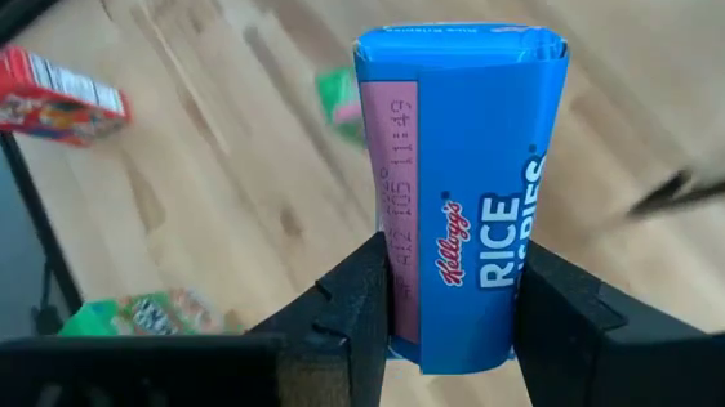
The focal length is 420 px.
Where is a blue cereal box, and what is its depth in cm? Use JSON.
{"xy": [461, 80], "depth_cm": 7.1}
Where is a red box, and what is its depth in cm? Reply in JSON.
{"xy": [50, 103], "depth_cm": 41.7}
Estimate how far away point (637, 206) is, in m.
0.367
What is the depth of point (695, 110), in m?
0.233
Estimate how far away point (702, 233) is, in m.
0.353
